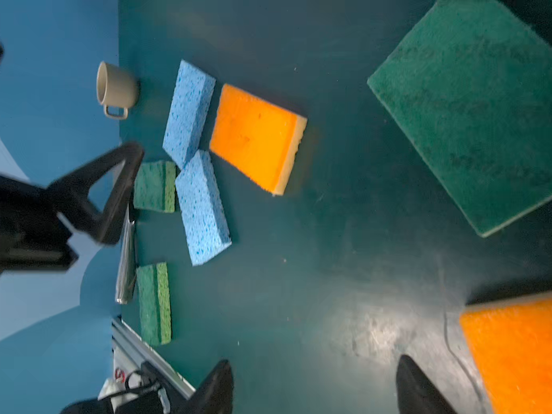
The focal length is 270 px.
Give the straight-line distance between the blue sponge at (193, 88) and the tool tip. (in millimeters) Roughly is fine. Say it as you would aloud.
Three hundred fifty-eight millimetres
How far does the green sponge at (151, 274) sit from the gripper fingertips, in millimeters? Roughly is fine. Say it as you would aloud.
Four hundred seventeen millimetres
